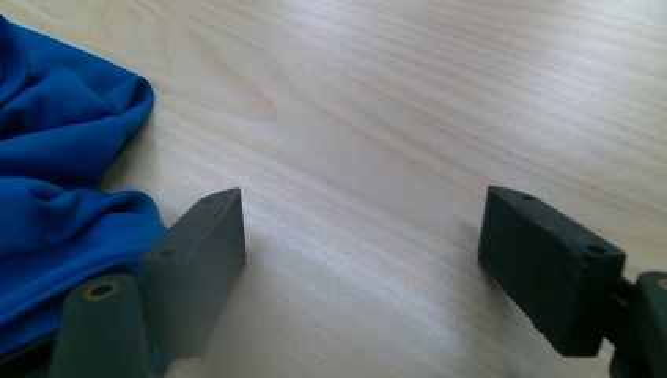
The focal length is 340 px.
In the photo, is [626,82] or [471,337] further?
[626,82]

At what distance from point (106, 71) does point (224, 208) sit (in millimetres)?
96

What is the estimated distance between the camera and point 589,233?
0.07 meters

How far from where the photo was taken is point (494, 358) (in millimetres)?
92

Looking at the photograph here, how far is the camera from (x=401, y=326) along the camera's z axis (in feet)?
0.32

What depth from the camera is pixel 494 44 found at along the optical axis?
6.07 inches

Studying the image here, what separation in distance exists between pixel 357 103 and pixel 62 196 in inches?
3.97

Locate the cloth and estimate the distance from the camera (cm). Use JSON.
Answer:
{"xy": [63, 158], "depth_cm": 9.7}

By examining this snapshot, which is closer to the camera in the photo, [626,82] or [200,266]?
[200,266]

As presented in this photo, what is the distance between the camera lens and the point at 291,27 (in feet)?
0.53

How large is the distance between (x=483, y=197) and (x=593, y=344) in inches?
2.29

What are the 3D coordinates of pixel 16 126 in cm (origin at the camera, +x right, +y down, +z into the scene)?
(-9.5, -1.9, 10.2)

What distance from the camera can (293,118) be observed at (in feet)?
0.44

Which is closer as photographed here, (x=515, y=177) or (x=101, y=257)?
(x=101, y=257)

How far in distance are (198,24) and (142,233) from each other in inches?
4.77

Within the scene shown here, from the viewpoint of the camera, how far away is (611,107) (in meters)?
0.14

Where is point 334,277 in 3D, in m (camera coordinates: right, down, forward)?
(0.000, 0.027, 0.103)

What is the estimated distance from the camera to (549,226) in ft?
0.22
